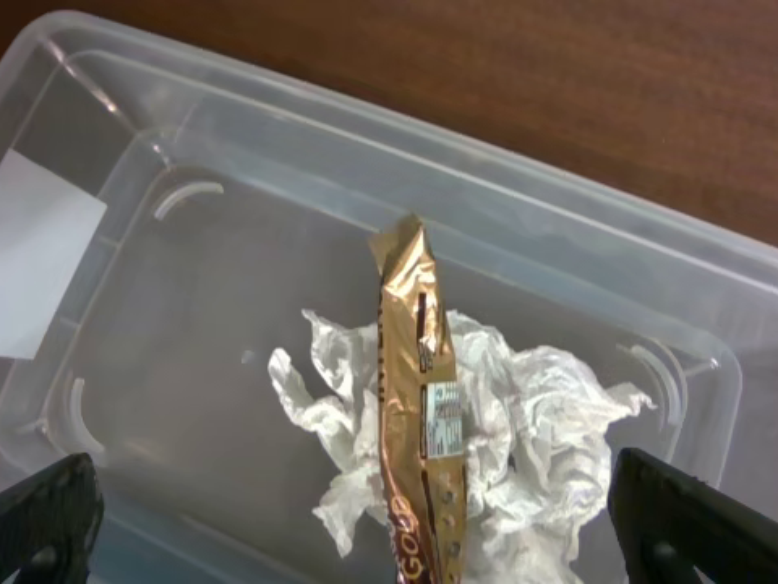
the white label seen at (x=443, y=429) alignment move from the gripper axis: right: 1.4 inches; down: 2.8 inches
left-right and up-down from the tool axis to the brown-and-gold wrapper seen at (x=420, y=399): right: 1.0 inches; down: 2.3 inches
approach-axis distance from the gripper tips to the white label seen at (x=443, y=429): 3.8 inches
